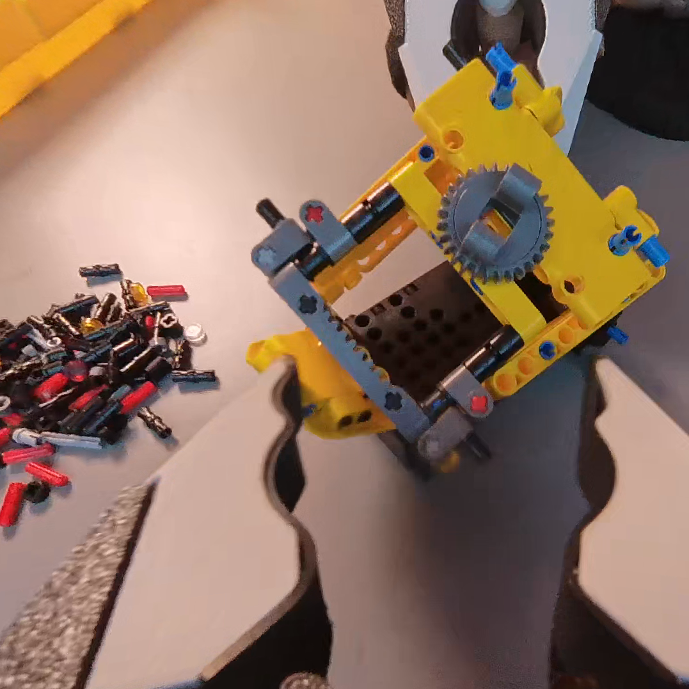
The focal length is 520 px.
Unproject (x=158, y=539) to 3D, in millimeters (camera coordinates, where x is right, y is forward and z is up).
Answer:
(-27, 83, -30)

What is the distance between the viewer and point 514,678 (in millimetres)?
143

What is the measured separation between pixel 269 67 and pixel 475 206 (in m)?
0.283

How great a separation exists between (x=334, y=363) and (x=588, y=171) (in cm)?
20.8

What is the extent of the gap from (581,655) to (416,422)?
7.9cm

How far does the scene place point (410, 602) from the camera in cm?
16.3

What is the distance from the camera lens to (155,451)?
217 mm

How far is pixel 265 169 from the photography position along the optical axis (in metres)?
0.310

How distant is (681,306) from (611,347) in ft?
0.137

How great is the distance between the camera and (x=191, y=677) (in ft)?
0.202

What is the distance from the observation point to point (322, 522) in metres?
0.186

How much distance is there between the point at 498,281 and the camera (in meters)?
0.135

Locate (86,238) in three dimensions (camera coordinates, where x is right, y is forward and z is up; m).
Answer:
(-0.120, 0.296, 0.049)

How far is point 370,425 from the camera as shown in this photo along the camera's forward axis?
152 millimetres

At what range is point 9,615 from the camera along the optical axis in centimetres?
18.8

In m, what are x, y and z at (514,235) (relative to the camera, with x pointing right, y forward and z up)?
(0.045, 0.132, 0.028)
